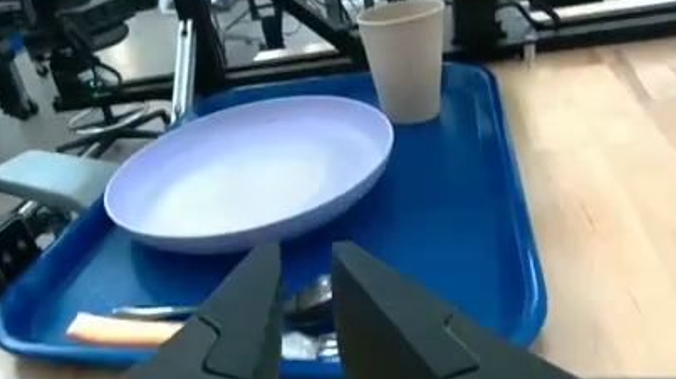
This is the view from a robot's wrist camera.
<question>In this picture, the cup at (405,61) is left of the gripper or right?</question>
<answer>right</answer>
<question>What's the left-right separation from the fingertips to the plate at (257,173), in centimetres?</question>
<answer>1.7 cm left</answer>
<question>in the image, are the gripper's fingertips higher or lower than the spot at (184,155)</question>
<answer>lower</answer>
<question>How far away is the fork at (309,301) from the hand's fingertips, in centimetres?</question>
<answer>roughly 22.5 cm</answer>
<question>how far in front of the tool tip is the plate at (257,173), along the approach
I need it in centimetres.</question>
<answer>roughly 37.6 cm</answer>
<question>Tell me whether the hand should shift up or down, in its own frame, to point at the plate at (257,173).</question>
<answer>down</answer>
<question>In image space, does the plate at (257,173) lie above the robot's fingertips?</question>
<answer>yes</answer>
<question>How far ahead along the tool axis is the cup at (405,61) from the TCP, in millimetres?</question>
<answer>roughly 406 mm</answer>
